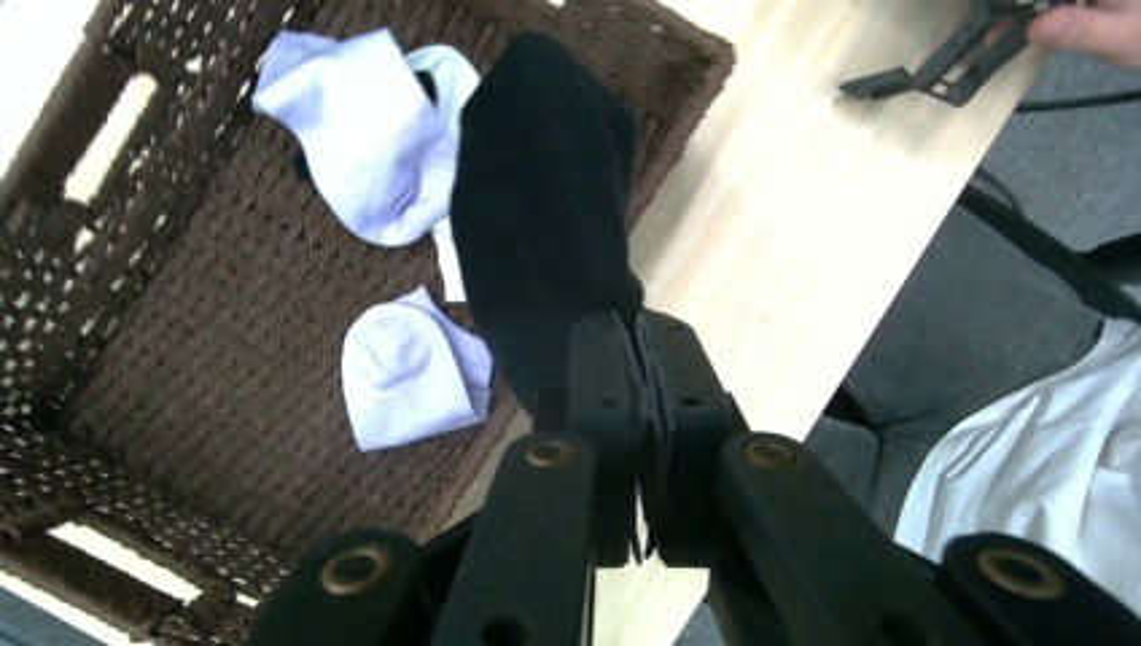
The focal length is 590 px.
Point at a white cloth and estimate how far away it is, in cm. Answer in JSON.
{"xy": [413, 362], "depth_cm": 36.7}
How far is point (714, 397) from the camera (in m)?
0.084
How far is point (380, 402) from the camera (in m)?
0.369
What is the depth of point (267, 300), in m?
0.381
